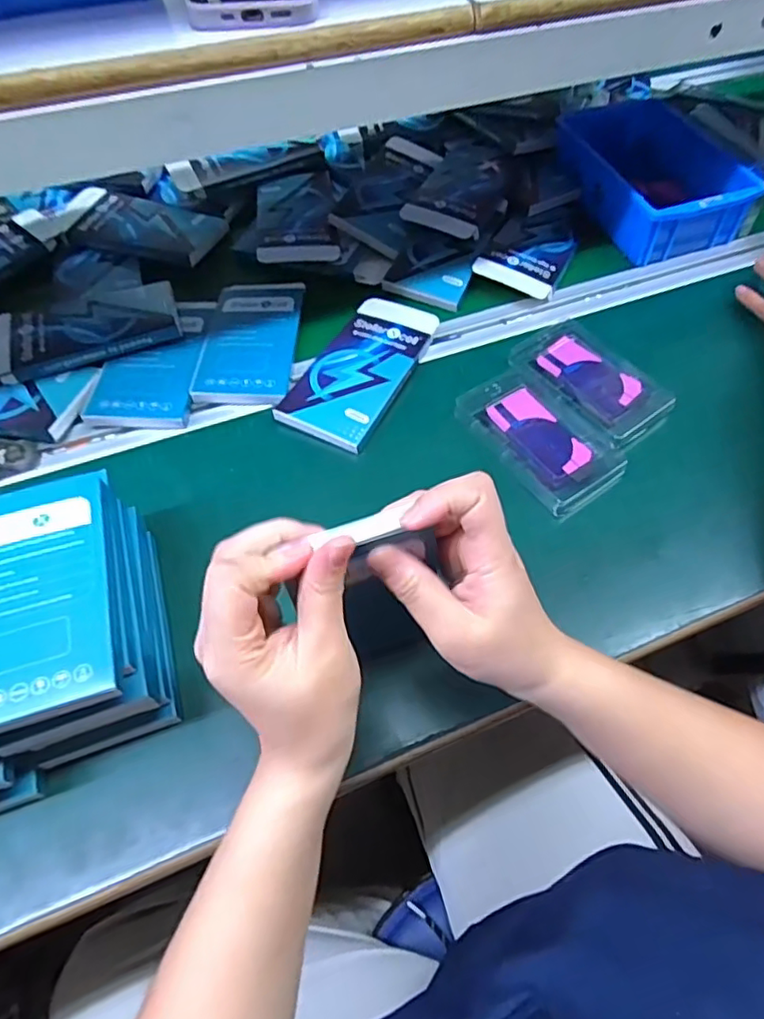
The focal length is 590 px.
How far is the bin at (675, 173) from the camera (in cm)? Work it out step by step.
Endpoints: (573, 179), (763, 180)
Actual span: about 20.3 cm
Span in pixels = sqrt((763 - 573)^2 + (180 - 179)^2) = 190 px
Distance from the camera = focal length * actual span / span in pixels = 590 * 20.3 / 190 = 63.0 cm
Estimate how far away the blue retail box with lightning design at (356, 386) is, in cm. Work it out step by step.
Endpoints: (401, 304), (312, 437)
Actual span: about 13.8 cm
Span in pixels = sqrt((401 - 312)^2 + (437 - 304)^2) = 160 px
Distance from the camera = focal length * actual span / span in pixels = 590 * 13.8 / 160 = 50.9 cm
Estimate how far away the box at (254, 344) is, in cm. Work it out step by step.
Endpoints: (248, 285), (248, 405)
Actual span: about 10.8 cm
Span in pixels = 405 - 285 = 120 px
Distance from the camera = focal length * actual span / span in pixels = 590 * 10.8 / 120 = 53.1 cm
